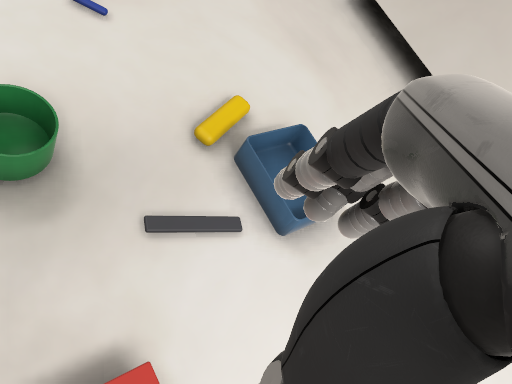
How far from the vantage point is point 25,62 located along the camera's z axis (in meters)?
0.60

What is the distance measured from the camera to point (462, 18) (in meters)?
0.87

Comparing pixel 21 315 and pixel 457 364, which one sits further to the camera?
pixel 21 315

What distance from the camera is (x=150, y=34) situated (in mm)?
736

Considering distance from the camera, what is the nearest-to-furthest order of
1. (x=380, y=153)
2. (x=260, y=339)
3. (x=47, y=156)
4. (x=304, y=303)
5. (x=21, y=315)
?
(x=304, y=303), (x=380, y=153), (x=21, y=315), (x=47, y=156), (x=260, y=339)

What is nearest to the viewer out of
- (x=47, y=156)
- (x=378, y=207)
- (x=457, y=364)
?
(x=457, y=364)

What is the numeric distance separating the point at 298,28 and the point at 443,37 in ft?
0.92

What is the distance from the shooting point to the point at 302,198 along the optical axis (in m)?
0.70

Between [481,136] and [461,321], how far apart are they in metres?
0.04

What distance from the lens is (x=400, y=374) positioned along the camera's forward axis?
0.336 ft

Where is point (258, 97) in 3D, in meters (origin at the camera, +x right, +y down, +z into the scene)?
(0.004, -0.156, 0.776)

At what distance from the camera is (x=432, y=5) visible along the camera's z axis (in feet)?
2.97

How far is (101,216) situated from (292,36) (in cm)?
55.5

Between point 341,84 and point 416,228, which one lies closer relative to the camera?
point 416,228

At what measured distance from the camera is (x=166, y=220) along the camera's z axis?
22.52 inches

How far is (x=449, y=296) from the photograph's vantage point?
0.10m

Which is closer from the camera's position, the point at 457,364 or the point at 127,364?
the point at 457,364

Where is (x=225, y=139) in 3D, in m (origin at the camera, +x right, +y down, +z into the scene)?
(-0.045, -0.078, 0.694)

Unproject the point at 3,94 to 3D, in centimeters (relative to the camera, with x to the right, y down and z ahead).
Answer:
(-28.3, -10.9, 52.4)

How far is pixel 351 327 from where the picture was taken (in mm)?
107

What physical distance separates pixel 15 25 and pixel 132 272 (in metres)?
0.38

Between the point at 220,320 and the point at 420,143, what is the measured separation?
45.2cm

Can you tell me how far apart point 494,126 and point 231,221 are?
1.689 feet
